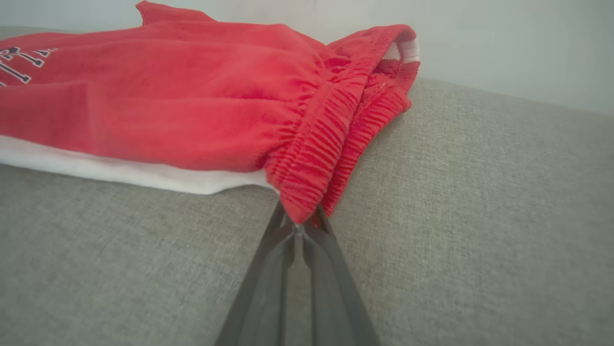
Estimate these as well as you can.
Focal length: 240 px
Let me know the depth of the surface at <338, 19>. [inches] The distance between the lens and the surface at <338, 19> is 12.1 inches.
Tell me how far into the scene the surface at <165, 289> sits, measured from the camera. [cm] The surface at <165, 289> has a depth from the camera of 9.2 centimetres.
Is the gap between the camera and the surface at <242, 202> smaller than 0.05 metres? no
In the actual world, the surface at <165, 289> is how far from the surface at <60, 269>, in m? A straight line from the surface at <165, 289> to the surface at <60, 269> would be 0.051 metres long.
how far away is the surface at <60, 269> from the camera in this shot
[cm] The estimated depth of the surface at <60, 269> from the camera is 9.6 centimetres.
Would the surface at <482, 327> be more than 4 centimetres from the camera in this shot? yes
